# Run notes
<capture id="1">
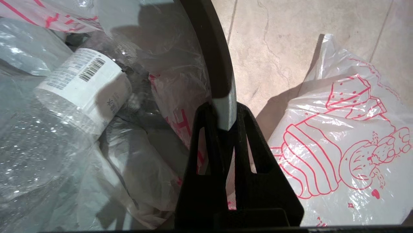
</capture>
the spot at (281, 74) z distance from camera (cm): 40.9
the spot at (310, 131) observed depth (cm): 34.1
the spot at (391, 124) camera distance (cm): 34.0
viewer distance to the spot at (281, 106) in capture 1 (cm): 42.6
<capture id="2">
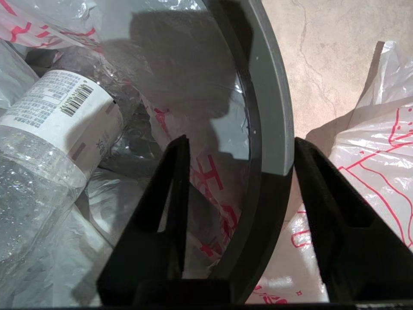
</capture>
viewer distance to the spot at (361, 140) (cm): 32.2
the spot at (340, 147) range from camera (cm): 32.3
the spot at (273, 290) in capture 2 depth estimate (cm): 31.9
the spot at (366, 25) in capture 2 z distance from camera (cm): 35.9
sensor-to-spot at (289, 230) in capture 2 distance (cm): 31.3
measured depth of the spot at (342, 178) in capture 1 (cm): 36.9
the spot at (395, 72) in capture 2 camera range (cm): 36.6
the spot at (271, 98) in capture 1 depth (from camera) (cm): 41.9
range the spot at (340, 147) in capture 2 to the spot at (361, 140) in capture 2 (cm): 2.7
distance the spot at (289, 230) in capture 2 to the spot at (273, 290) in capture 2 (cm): 7.4
